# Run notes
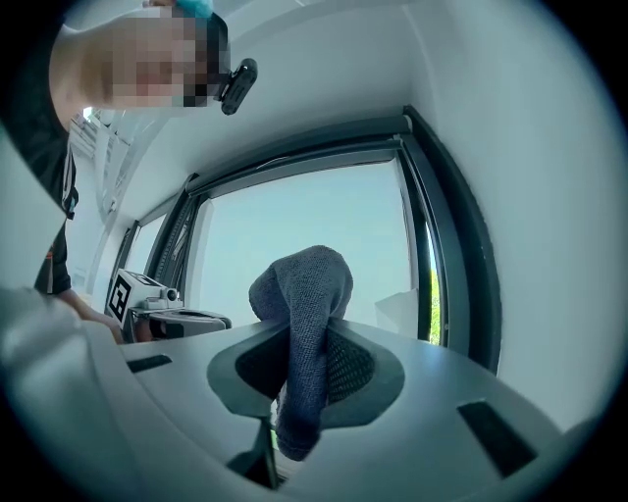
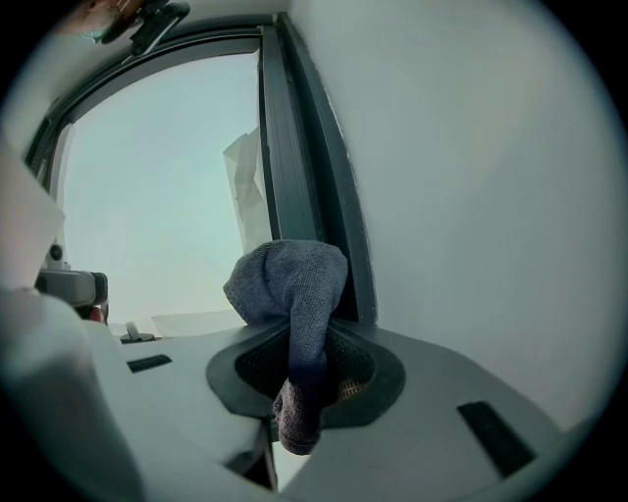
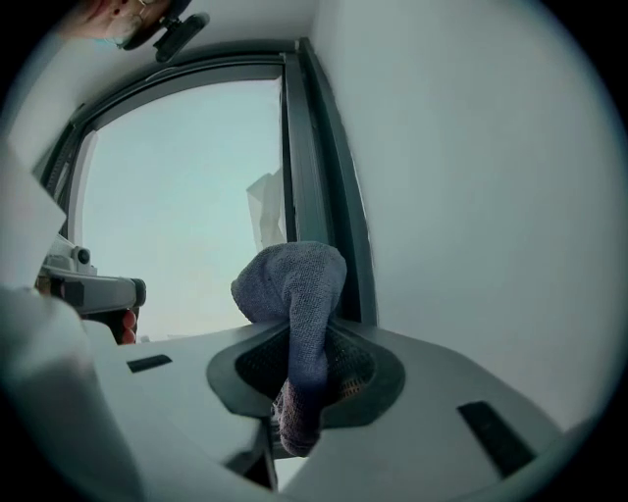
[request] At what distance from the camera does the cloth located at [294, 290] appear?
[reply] about 0.096 m
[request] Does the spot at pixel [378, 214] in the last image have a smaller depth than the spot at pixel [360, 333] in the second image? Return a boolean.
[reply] false
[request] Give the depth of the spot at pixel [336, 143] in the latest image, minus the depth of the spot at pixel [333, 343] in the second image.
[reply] 0.060 m
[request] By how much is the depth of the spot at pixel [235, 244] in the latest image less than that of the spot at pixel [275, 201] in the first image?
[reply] 0.177 m
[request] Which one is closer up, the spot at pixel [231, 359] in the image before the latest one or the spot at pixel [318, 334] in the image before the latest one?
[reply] the spot at pixel [231, 359] in the image before the latest one
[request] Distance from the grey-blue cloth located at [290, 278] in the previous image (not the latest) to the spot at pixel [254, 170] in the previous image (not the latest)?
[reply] about 0.195 m
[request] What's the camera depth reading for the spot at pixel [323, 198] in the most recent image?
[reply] about 0.158 m
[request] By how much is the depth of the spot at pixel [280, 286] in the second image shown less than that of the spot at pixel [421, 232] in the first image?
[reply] 0.151 m
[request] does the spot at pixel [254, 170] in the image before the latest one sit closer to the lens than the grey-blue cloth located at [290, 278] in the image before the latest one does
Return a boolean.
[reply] false
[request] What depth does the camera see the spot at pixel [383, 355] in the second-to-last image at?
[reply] about 0.056 m
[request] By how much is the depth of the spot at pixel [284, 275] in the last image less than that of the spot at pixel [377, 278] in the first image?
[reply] 0.214 m
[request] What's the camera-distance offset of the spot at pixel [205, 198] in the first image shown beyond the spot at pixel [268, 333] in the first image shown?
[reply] about 0.482 m
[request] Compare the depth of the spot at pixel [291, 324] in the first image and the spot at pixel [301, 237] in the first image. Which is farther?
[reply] the spot at pixel [301, 237] in the first image
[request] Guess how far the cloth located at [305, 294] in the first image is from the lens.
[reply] about 0.093 m
